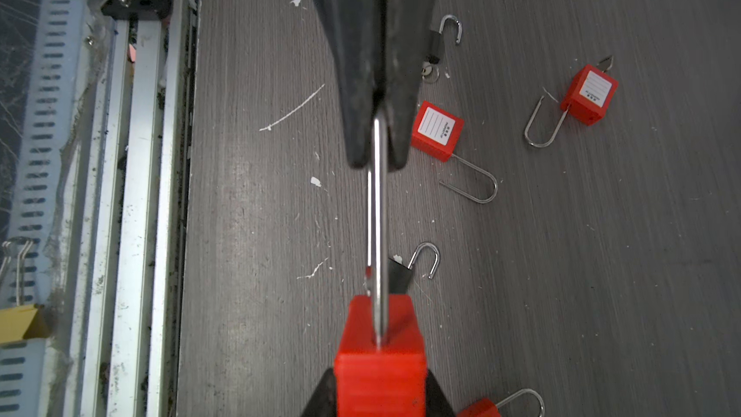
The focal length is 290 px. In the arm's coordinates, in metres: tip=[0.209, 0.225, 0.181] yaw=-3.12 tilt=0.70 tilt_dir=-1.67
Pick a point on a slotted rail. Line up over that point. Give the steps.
Slotted rail: at (41, 179)
Going straight down, the gripper lands at: (376, 381)
Gap right in the picture ≈ -0.279 m
Gap up in the picture ≈ 0.117 m
Picture right, in the arm's axes = (cos(yaw), sin(yaw)) = (cos(-3.12), sin(-3.12)) = (-1.000, -0.022)
Picture up, in the arm's axes = (-sin(yaw), cos(yaw)) = (0.022, -1.000)
Move = gap right * picture right + gap up * picture up = -0.279 * (-1.000, -0.022) + 0.117 * (0.022, -1.000) = (0.282, -0.111) m
Goal = tip + move = (0.209, 0.225) + (0.282, -0.111) = (0.491, 0.114) m
Length of the move = sqrt(0.282^2 + (-0.111)^2) = 0.303 m
Already lined up (within 0.02 m)? 0.303 >= 0.02, so no
